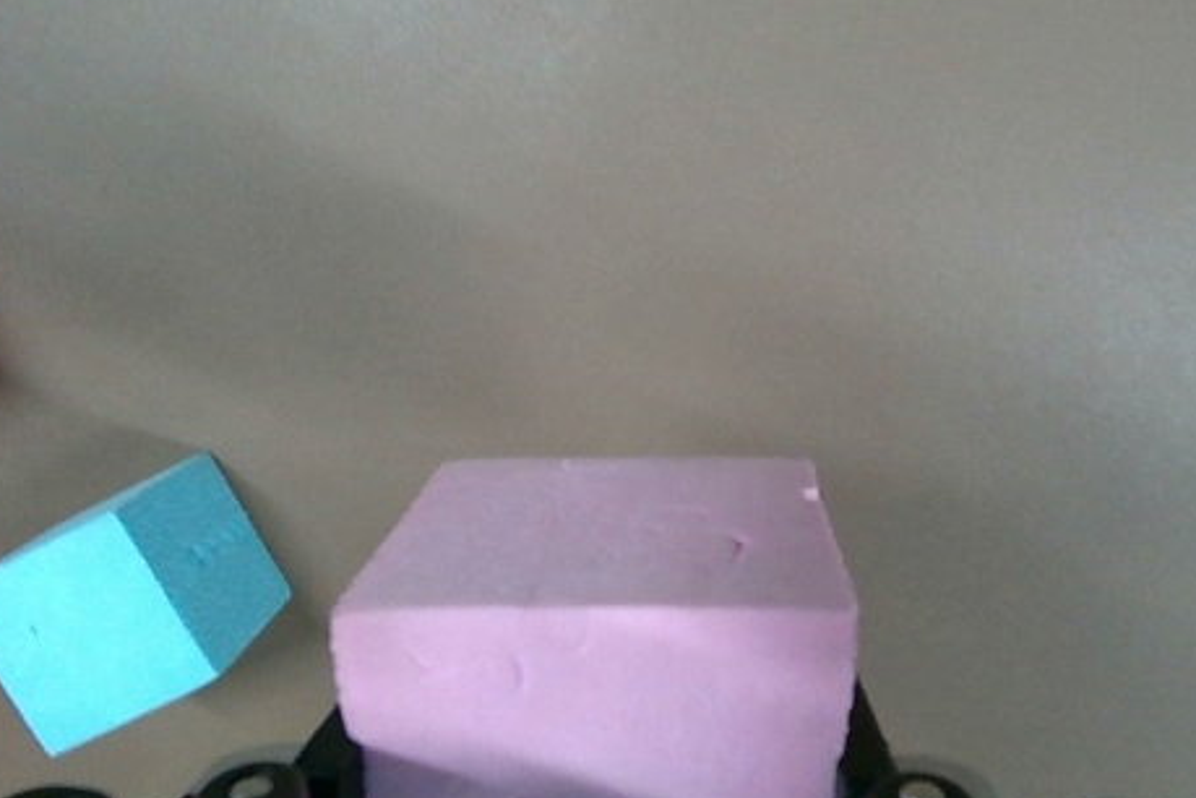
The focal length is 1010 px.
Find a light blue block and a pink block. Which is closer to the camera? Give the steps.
Light blue block: pixel (110, 603), depth ≈ 29.4 cm
Pink block: pixel (592, 684), depth ≈ 12.0 cm
Compare the depths: 12.0 < 29.4
Closer: pink block
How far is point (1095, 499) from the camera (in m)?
0.343
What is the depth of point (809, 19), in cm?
31.4
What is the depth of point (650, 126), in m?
0.321
